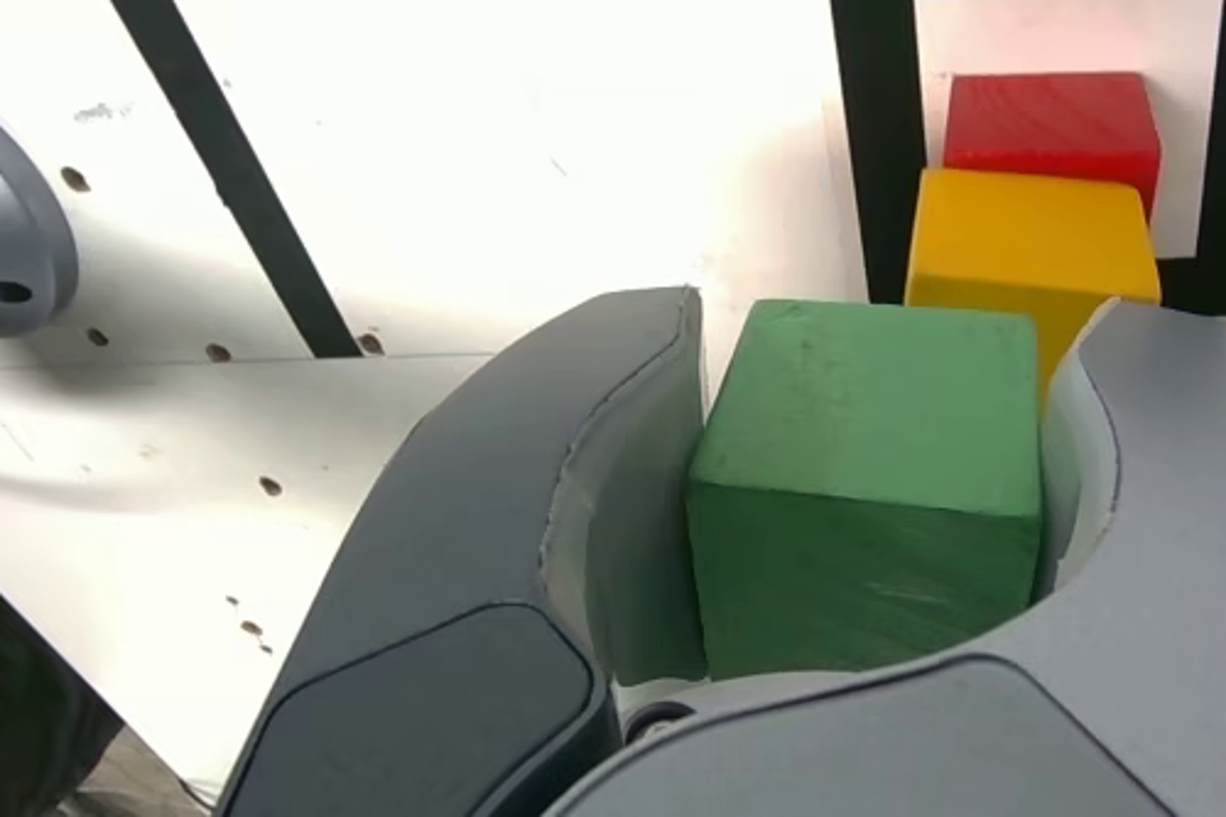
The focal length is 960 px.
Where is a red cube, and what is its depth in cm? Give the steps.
Location: (1050, 126)
Endpoints: (949, 113), (1157, 148)
Size in the image = sqrt((1157 - 949)**2 + (148 - 113)**2) = 211 px
Real size ~ 4.1 cm
Depth = focal length * real size / size in the image = 960 * 4.1 / 211 = 18.7 cm
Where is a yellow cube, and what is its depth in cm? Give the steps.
Location: (1043, 249)
Endpoints: (907, 273), (1159, 295)
Size in the image = sqrt((1159 - 907)**2 + (295 - 273)**2) = 253 px
Real size ~ 4.0 cm
Depth = focal length * real size / size in the image = 960 * 4.0 / 253 = 15.2 cm
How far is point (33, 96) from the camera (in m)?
0.282
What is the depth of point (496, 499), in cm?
8.4
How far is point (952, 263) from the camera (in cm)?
16.2
